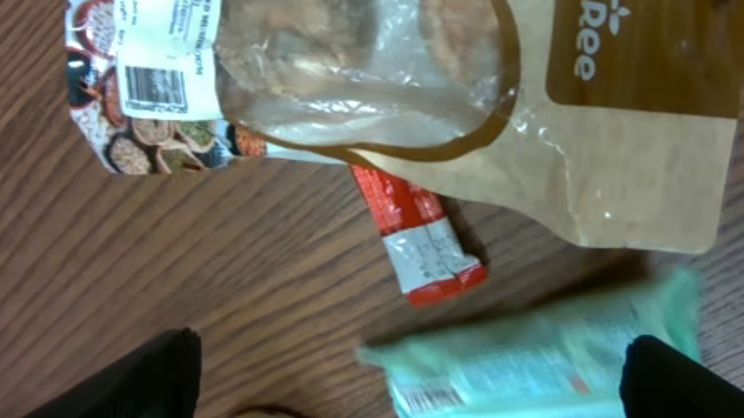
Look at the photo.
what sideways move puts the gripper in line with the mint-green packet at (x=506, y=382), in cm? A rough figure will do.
Something like 3 centimetres to the right.
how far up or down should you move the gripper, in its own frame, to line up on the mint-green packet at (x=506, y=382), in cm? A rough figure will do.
Move 9 centimetres down.
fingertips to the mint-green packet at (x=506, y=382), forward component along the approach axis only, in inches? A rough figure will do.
3 inches ahead.
